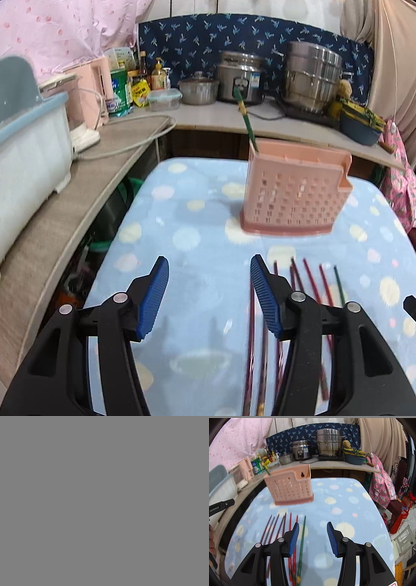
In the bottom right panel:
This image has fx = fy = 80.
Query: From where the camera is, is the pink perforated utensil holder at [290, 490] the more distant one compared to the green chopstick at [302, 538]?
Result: Yes.
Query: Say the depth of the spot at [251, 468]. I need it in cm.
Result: 54.8 centimeters.
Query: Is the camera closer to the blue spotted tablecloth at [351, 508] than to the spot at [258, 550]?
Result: No.
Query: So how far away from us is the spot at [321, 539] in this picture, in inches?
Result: 8.5 inches.
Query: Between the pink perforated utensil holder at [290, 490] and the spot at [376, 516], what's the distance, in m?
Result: 0.355 meters.
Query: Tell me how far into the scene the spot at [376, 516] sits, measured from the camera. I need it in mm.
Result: 236 millimeters.
